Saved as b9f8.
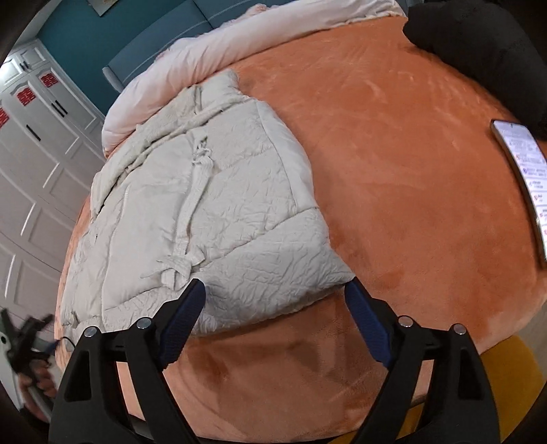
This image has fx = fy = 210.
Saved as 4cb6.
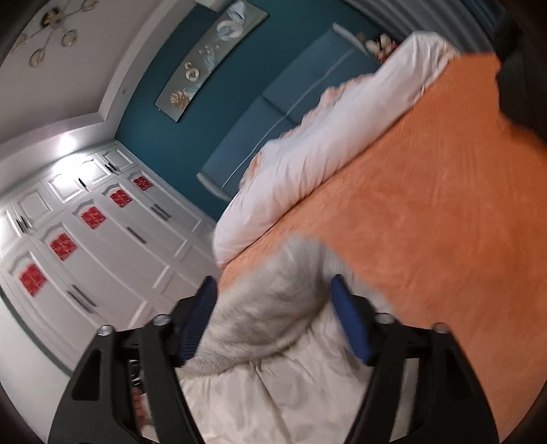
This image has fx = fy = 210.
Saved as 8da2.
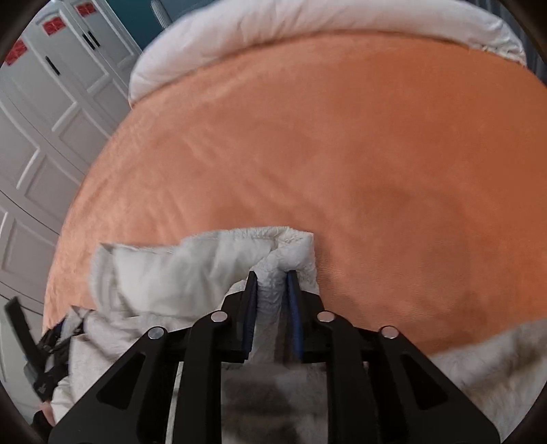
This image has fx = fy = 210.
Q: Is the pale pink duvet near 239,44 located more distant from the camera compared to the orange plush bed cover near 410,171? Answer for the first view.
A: Yes
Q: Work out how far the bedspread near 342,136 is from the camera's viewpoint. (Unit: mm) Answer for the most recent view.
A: Depth: 179 millimetres.
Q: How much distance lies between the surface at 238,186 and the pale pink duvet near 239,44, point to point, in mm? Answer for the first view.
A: I get 803 millimetres.
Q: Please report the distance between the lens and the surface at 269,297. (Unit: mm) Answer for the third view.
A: About 108 millimetres.
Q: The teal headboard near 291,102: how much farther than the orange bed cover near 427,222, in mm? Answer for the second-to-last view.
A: Just about 1246 millimetres.
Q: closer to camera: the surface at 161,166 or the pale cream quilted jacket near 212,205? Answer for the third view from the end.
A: The pale cream quilted jacket near 212,205.
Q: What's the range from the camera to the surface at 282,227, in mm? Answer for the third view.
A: Estimated at 145 millimetres.
